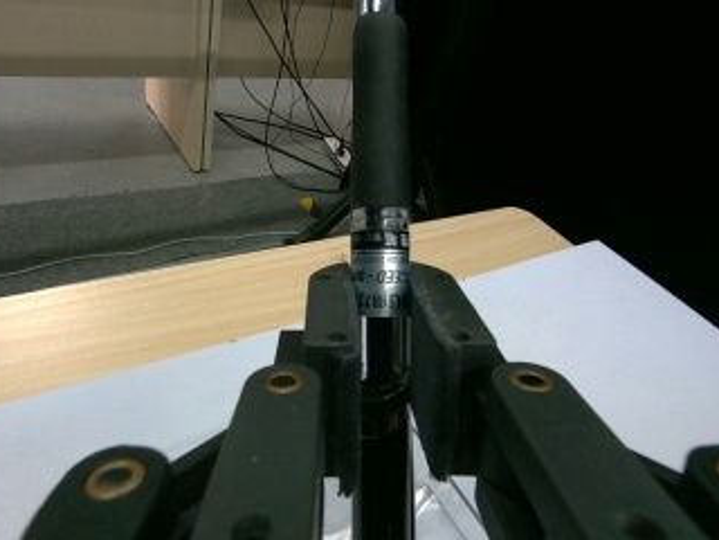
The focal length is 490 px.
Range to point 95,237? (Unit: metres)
1.31 metres
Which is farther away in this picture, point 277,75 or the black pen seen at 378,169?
point 277,75
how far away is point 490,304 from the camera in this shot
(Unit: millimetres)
389 millimetres
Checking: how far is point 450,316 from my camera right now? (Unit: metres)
0.09 metres
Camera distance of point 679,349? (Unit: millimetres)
406 millimetres
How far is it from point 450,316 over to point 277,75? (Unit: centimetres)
169 centimetres
